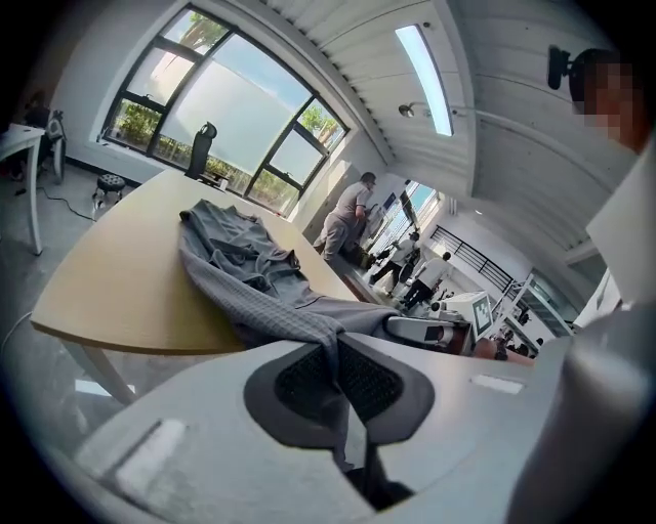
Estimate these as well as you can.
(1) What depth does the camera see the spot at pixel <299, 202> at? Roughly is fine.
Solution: roughly 9 feet
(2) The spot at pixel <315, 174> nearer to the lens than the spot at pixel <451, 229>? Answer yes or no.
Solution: yes
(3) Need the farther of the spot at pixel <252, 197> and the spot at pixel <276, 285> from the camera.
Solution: the spot at pixel <252, 197>
